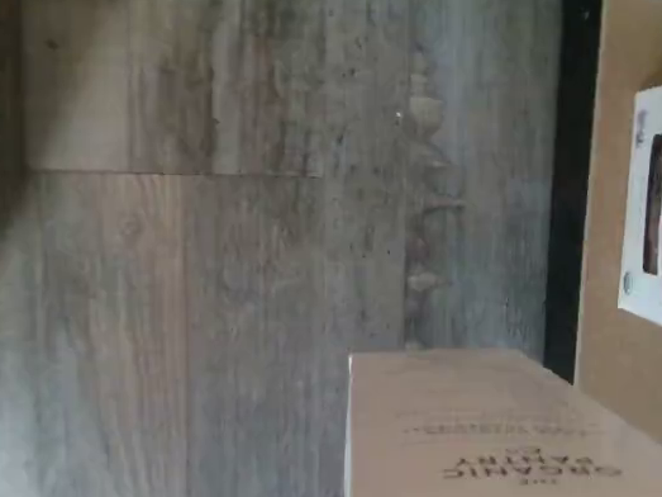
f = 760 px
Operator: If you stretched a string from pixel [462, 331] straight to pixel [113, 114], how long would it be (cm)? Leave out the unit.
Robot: 26
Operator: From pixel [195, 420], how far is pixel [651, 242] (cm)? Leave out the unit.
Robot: 30
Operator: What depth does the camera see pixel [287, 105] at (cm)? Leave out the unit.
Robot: 48
